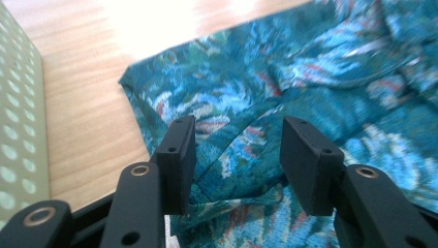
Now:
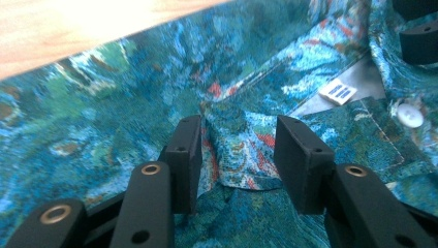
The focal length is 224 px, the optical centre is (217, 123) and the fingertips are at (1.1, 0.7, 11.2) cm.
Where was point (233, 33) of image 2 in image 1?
[285, 27]
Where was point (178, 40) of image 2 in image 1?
[253, 30]
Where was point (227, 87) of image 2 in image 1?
[280, 58]
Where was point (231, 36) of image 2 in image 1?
[284, 29]
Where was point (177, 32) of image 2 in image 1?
[252, 25]
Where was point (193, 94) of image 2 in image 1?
[261, 60]
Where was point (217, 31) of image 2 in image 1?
[275, 25]
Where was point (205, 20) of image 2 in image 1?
[268, 19]
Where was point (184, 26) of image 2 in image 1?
[256, 22]
